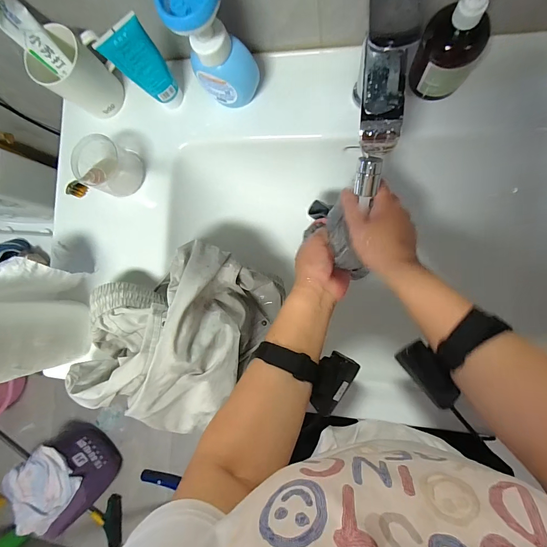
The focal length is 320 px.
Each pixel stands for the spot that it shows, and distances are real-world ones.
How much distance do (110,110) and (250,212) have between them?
27.5 centimetres

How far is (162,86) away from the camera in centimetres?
44.9

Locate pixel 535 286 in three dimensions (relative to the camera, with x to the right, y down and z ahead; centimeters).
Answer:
(38.2, 1.9, 47.0)

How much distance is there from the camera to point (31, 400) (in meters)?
1.530

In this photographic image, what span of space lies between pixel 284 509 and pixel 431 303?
0.227 metres

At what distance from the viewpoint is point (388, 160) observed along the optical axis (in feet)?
1.614

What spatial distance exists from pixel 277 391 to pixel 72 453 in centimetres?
134.4

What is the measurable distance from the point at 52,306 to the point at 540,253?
2.272 feet

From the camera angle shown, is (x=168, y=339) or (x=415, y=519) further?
(x=168, y=339)

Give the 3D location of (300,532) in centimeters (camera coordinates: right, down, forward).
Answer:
(1.5, 14.1, 17.5)

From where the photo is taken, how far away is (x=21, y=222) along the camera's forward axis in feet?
3.554

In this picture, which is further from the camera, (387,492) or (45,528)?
(45,528)

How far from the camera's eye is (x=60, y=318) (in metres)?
0.447

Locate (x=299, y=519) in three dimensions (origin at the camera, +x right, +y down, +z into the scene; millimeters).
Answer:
(15, 139, 182)

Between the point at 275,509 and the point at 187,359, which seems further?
the point at 187,359

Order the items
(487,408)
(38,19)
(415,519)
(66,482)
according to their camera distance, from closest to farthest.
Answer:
1. (415,519)
2. (487,408)
3. (38,19)
4. (66,482)

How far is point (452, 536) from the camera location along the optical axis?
0.557 ft

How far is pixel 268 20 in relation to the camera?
0.418 m

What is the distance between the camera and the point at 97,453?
4.353 ft

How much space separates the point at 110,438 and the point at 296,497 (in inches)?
60.16

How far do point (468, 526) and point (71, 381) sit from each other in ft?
1.541

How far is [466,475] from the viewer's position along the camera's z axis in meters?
0.204

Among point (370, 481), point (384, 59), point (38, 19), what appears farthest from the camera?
point (38, 19)
